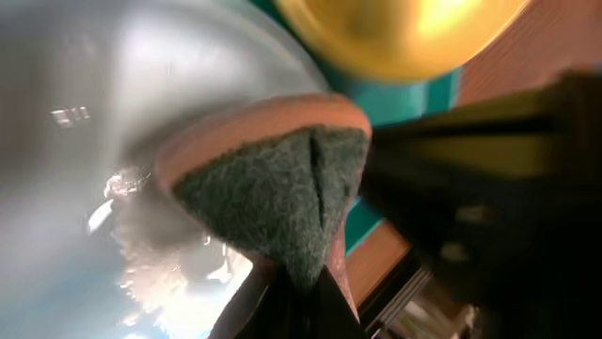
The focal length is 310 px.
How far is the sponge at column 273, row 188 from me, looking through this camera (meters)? 0.08 meters
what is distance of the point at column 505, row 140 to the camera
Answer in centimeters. 9 centimeters
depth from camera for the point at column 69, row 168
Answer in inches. 3 inches
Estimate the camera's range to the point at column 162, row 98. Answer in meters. 0.09 meters
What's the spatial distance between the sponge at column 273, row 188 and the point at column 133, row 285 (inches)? 3 inches
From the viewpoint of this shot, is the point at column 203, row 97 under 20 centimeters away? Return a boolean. true
